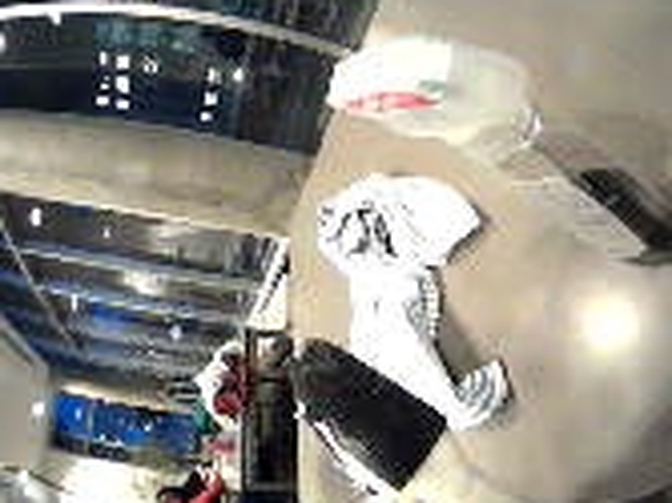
Checking: how far is the point at (94, 344) from the cloth at (404, 283)? A rough figure will do.
651 cm
Depth difference? the cloth at (404, 283) vs. the point at (537, 291). A rough figure will do.
13 cm
Estimate, in the real 3D scene, the distance from the point at (215, 171) to the point at (243, 480). A rough figure will do.
179 cm
I'd like to know the distance between the point at (537, 291) and the point at (404, 150). A rough figure will do.
34 cm
How far does the point at (94, 344) lie from the point of view of this shot? A rough figure will do.
455 cm
